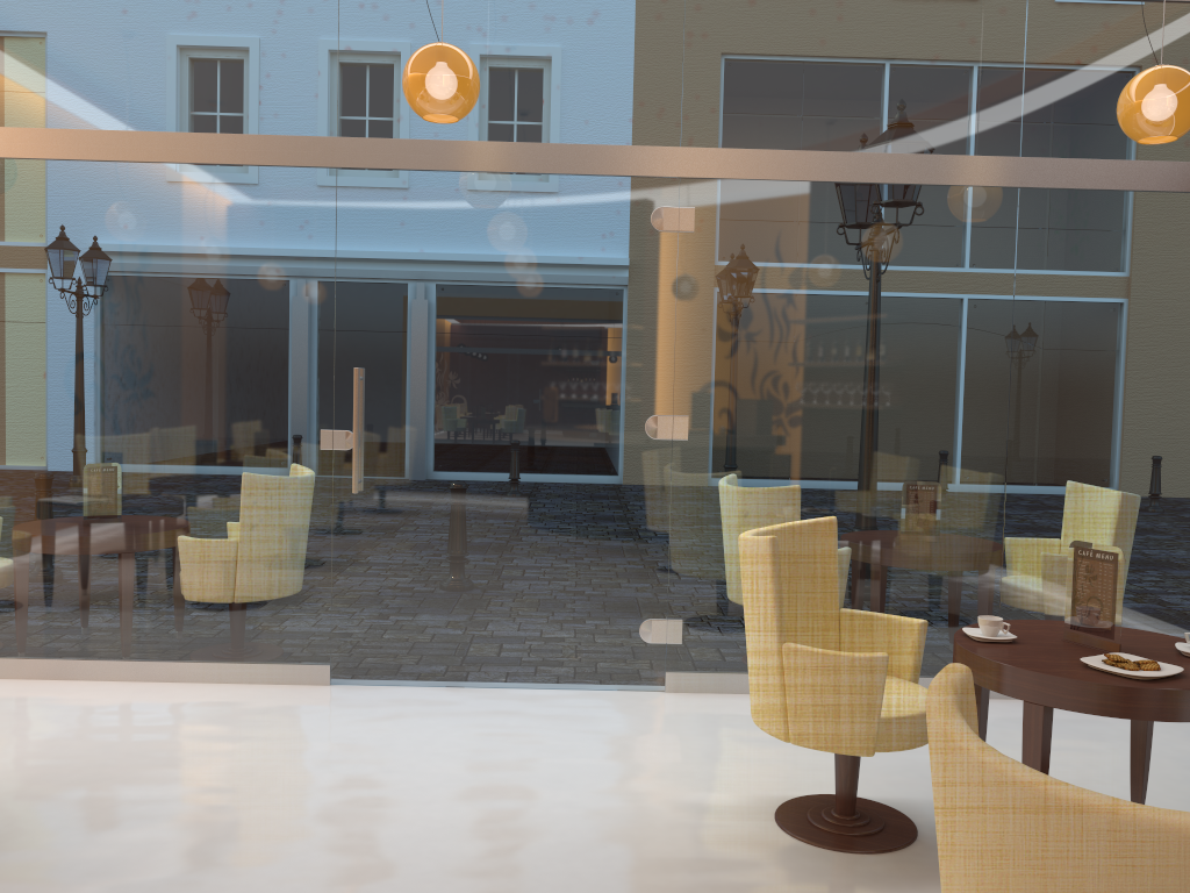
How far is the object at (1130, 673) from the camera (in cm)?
305.1
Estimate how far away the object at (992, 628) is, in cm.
341.5
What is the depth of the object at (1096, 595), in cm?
333.0
